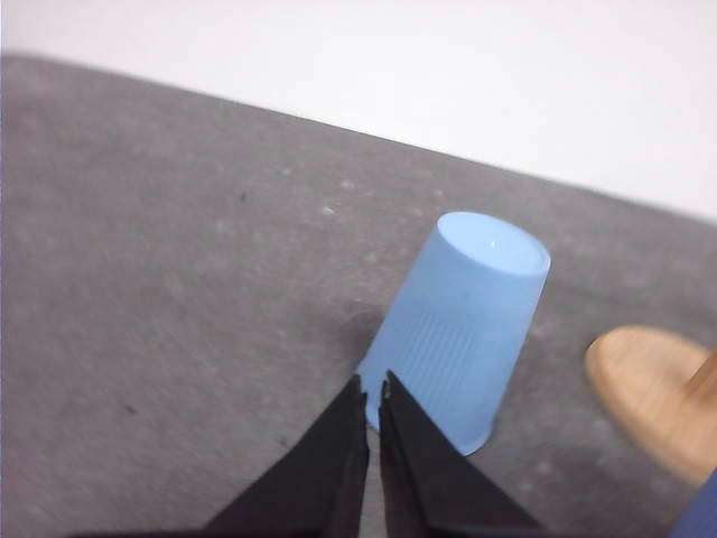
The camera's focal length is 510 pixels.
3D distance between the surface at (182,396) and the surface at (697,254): 647 millimetres
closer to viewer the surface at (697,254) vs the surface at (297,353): The surface at (297,353)
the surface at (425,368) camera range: 247 millimetres
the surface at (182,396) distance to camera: 258 millimetres
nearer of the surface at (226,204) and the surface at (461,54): The surface at (226,204)
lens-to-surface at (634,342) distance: 399 millimetres
